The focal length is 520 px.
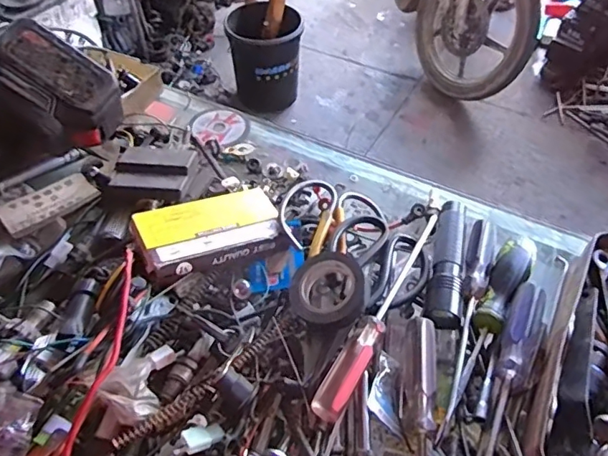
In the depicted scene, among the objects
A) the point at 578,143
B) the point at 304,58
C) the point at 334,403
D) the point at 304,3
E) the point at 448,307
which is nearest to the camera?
the point at 334,403

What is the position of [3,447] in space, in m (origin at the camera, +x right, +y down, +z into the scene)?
(-0.223, 0.163, 0.388)

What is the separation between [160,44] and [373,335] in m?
2.12

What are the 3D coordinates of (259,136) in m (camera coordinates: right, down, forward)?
(-0.054, -0.112, 0.640)

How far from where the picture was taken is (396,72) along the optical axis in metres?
2.31

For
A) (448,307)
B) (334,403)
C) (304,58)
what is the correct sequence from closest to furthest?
(334,403) < (448,307) < (304,58)

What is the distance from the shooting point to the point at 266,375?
17.40 inches

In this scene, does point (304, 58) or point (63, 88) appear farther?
point (304, 58)

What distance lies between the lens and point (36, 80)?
0.46 m

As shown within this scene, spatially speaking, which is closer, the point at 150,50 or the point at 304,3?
the point at 150,50

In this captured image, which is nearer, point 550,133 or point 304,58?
point 550,133

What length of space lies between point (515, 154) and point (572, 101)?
0.41 m

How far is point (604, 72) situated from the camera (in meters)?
2.13

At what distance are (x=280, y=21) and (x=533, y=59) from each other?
45.19 inches

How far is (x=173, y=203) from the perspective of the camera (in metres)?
0.52

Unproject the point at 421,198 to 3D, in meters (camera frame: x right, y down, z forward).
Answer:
(0.130, -0.033, 0.575)

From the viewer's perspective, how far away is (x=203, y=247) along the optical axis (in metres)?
0.47

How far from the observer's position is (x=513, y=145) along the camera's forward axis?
2048 mm

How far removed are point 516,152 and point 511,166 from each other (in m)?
0.08

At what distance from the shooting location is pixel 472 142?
6.705 feet

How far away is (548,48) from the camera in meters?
2.31

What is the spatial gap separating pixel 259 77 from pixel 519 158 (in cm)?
105.5

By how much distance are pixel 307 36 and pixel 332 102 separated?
49.1 cm
